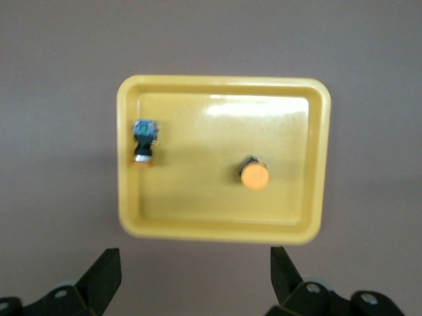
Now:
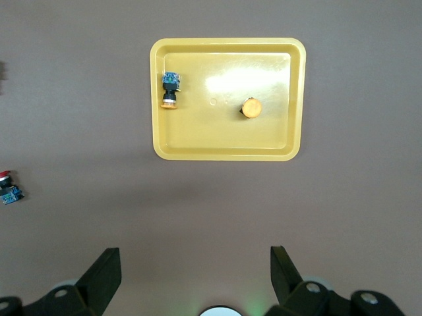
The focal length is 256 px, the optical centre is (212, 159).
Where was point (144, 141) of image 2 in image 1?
[109, 207]
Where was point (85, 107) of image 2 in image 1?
[31, 160]
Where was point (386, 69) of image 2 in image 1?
out of view
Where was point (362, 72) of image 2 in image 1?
[406, 124]
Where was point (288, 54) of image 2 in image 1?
[305, 100]
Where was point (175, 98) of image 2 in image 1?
[150, 153]
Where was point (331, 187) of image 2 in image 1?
[361, 276]
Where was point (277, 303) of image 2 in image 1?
on the gripper
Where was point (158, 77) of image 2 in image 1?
[128, 125]
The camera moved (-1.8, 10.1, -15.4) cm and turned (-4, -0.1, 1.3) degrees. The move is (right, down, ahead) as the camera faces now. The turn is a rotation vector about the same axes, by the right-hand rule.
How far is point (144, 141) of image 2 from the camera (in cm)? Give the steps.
In image 1: (109, 207)
Lens distortion: small
Without the rotation = (109, 207) rotated by (4, 0.1, -1.3) degrees = (112, 191)
Disparity in y = 191 - 141 = 50 px
Pixels from centre = 191 - 159 = 32 px
Depth = (focal length * move down - pixels from centre * move ahead) / disparity = (256 * 10.1 - 32 * (-15.4)) / 50 = (2585.6 - (-492.8)) / 50 = 3078.4 / 50 = 61.6 cm
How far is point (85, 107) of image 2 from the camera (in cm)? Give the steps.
In image 1: (31, 160)
Lens distortion: small
Without the rotation = (31, 160) rotated by (4, 0.1, -1.3) degrees = (31, 146)
Disparity in x = 31 - 85 = -54 px
Pixels from centre = 31 - 212 = -181 px
Depth = (focal length * move right - pixels from centre * move ahead) / disparity = (256 * (-1.8) - (-181) * (-15.4)) / (-54) = (-460.8 - 2787.4) / (-54) = -3248.2 / (-54) = 60.2 cm
